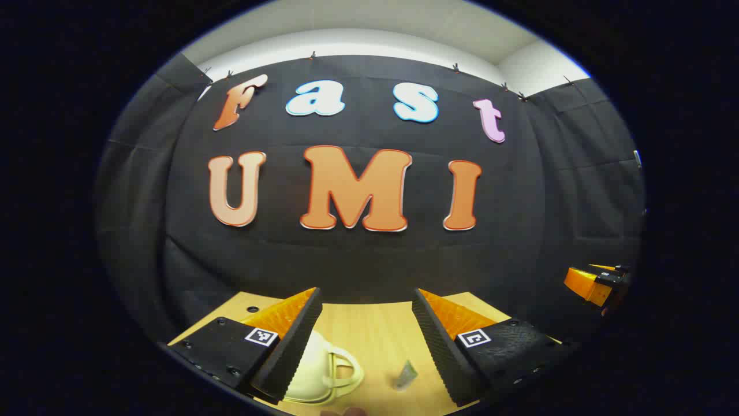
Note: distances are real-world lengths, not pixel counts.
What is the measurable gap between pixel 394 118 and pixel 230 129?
0.60m

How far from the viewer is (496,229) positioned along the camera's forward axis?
54.5cm

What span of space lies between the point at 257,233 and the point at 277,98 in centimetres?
54.0

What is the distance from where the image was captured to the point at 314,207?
53.1 centimetres

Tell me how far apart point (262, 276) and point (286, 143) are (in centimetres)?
54.4

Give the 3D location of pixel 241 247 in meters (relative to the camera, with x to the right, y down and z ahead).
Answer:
(-0.470, 0.147, 0.552)

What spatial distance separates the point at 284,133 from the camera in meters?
0.49

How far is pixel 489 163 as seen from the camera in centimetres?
52.5

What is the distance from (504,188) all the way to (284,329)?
71.6 centimetres

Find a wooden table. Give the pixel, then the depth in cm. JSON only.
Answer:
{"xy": [376, 329], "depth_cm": 50.5}

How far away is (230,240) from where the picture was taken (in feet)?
1.79

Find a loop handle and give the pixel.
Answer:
(355, 372)

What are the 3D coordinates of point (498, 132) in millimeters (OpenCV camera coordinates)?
(488, -338, 507)

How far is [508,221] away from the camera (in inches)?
20.97

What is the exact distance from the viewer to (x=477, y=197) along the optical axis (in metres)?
0.55

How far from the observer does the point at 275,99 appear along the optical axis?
47.4cm
